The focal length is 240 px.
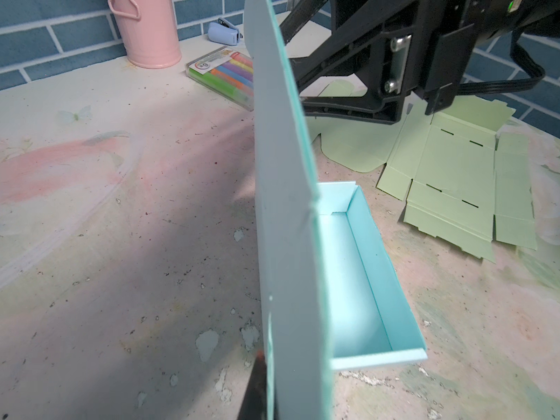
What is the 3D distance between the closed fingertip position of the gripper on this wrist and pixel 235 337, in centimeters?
11.4

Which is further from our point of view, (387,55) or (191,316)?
(191,316)

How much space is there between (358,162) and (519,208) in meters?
0.210

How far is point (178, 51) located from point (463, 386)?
57.9 cm

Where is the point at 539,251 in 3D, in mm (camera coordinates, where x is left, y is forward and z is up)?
(-308, 294, -47)

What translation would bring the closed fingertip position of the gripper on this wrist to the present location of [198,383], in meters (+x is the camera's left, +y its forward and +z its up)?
(0.057, 0.078, -0.066)

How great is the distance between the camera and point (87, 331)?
0.178 meters

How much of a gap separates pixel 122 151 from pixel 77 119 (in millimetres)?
94

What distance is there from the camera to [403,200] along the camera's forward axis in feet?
1.020

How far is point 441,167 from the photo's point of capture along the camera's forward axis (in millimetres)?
359

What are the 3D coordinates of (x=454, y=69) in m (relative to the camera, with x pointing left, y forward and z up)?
(-0.096, 0.143, 0.072)

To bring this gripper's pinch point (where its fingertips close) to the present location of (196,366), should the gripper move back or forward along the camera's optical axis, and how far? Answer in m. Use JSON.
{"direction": "forward", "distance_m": 0.085}

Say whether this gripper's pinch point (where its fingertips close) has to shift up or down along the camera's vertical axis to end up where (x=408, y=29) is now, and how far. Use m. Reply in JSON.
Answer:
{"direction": "up", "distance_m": 0.140}

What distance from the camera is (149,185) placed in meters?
0.272

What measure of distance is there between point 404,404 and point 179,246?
234 millimetres

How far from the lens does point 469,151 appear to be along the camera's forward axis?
392 millimetres

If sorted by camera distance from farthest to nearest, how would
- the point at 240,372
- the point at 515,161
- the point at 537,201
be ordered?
the point at 515,161 > the point at 537,201 > the point at 240,372

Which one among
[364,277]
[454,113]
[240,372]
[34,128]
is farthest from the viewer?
[454,113]

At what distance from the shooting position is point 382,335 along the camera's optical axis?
19.2 cm

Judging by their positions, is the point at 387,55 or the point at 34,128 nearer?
the point at 387,55

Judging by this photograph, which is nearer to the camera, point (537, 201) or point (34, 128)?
point (34, 128)

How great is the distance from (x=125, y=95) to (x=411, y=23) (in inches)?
15.68

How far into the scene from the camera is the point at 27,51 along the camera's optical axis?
0.367 m

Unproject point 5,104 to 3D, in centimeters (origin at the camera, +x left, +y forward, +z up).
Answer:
(38.4, 32.2, 13.8)

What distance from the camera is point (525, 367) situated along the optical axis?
0.211 meters

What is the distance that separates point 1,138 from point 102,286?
25.8 cm

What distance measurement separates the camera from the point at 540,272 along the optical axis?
0.903ft
